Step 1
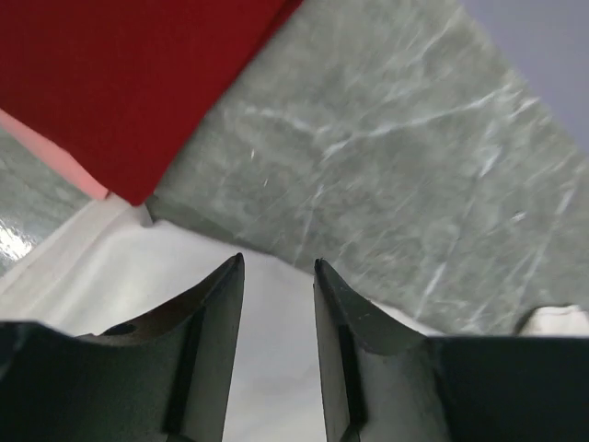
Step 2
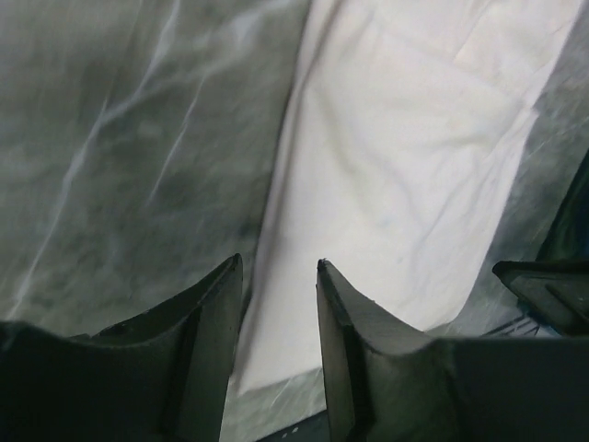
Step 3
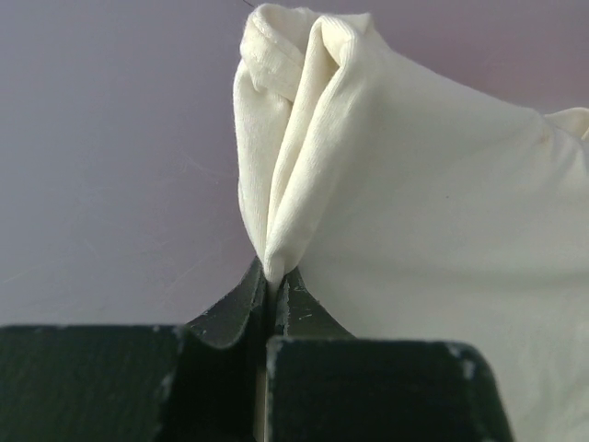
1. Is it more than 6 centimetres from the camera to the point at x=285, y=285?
yes
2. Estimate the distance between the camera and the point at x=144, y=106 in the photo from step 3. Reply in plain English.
Looks like 31.6 centimetres.
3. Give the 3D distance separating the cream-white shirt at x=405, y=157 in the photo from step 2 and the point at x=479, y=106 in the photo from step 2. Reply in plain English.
Close to 7.0 centimetres.
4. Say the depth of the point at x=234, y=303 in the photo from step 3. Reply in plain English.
9.5 centimetres from the camera.
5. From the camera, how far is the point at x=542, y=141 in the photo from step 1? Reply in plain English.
That's 32.1 centimetres.
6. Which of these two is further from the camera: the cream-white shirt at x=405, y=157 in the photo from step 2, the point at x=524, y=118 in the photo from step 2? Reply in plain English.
The point at x=524, y=118 in the photo from step 2 is more distant.
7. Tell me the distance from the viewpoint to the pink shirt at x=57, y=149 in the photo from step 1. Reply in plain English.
Estimated at 19.5 centimetres.
